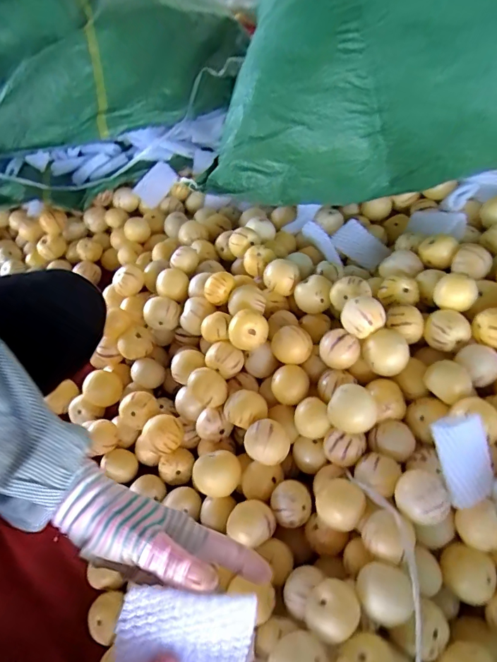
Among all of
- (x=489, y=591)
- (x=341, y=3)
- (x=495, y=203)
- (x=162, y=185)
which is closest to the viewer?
(x=489, y=591)

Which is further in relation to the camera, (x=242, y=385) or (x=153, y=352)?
(x=153, y=352)

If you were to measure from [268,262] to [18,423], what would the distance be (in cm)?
40.8

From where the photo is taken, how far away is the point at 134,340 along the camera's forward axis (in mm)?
640

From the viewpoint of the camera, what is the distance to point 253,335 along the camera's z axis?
1.835ft

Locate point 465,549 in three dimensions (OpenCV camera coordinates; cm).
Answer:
(22.2, 22.4, 44.6)

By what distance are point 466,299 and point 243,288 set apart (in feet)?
0.926

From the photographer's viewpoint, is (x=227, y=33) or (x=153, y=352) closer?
(x=153, y=352)

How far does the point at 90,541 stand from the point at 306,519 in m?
0.253

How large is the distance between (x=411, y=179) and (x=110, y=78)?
62.6cm

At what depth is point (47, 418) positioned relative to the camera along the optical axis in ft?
1.118

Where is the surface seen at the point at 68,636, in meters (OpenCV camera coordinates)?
(-0.199, 0.336, 0.479)

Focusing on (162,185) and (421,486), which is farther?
(162,185)

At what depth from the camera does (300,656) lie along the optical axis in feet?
1.242

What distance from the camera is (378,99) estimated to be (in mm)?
565

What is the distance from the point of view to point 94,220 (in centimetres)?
88.3

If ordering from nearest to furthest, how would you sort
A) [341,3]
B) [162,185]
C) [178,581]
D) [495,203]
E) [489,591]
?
[178,581], [489,591], [341,3], [495,203], [162,185]

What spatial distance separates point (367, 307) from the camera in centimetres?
50.9

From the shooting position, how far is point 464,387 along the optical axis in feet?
1.582

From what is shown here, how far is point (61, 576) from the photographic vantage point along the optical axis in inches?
20.90

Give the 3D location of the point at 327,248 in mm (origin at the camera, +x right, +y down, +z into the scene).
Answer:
(127, -132, 698)

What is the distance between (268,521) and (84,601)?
0.239 m

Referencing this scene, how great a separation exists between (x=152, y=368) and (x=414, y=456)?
0.375m
